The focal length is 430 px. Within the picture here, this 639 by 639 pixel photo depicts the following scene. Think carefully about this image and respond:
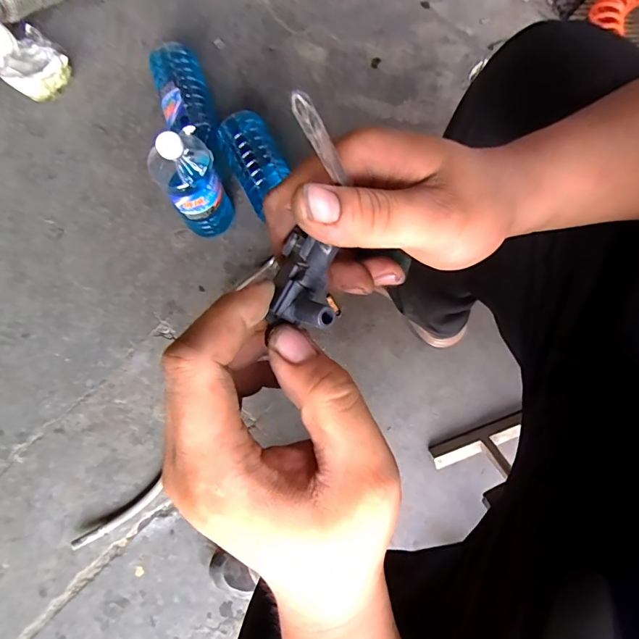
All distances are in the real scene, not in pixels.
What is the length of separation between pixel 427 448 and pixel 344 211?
68.3 centimetres

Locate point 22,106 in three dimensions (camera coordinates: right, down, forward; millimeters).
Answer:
(-671, -481, 968)

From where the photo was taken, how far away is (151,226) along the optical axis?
0.880 meters

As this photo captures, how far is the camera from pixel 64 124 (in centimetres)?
95.2

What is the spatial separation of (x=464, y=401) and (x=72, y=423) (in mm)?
719

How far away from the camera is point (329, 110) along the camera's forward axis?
36.36 inches

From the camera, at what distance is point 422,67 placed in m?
0.917

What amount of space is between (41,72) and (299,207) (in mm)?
1047

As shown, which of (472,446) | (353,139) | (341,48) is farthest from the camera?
(341,48)

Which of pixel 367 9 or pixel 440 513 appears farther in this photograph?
pixel 367 9

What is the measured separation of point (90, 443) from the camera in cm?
77.8

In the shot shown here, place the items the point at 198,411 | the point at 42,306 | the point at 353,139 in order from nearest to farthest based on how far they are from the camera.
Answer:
the point at 198,411 < the point at 353,139 < the point at 42,306

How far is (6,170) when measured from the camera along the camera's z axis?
927 mm

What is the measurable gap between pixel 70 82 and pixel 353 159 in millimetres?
1060

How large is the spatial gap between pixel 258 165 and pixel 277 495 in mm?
751

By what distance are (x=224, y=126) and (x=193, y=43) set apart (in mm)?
313

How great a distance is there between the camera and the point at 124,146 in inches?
36.44

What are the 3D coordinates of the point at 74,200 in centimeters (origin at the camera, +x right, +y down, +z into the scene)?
(-51.1, -24.8, 89.3)

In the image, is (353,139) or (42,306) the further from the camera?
(42,306)

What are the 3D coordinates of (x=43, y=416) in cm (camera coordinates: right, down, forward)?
(-51.4, 18.1, 79.7)

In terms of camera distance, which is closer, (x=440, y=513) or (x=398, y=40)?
(x=440, y=513)

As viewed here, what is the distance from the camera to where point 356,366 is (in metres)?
0.790

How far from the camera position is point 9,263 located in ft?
2.841
